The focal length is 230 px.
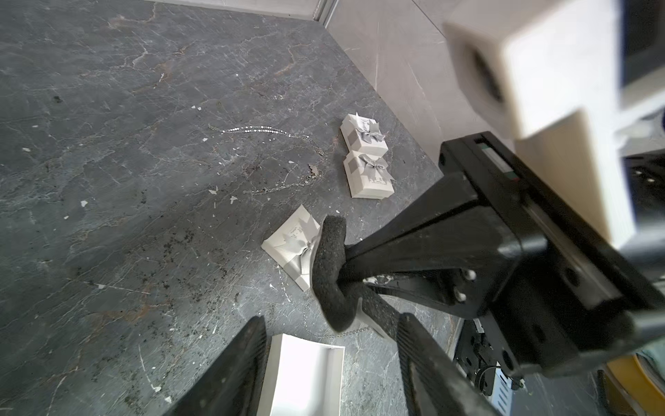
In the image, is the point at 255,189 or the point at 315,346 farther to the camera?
the point at 255,189

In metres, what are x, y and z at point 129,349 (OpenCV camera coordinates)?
(-0.168, 0.117, 0.192)

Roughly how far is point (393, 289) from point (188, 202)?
0.247 m

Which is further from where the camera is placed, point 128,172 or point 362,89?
point 362,89

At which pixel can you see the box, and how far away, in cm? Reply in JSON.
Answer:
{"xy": [305, 375], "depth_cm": 24.7}

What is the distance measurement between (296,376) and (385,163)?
0.331 meters

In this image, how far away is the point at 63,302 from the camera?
186mm

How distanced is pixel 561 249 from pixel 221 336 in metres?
0.262

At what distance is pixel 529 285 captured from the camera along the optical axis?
3.78 inches

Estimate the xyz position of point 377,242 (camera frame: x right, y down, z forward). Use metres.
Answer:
(0.023, 0.020, 0.116)

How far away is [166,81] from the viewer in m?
0.326

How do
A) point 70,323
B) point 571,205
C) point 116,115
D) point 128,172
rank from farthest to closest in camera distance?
1. point 116,115
2. point 128,172
3. point 70,323
4. point 571,205

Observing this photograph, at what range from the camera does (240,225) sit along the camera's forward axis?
28.6 centimetres

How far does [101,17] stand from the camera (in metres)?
0.321

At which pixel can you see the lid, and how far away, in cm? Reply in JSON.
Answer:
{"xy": [288, 244], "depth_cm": 28.1}

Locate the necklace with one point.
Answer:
(324, 334)

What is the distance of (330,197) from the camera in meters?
0.381

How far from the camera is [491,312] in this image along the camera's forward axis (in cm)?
10.9

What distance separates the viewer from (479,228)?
89 millimetres

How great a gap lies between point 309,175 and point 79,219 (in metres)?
0.263
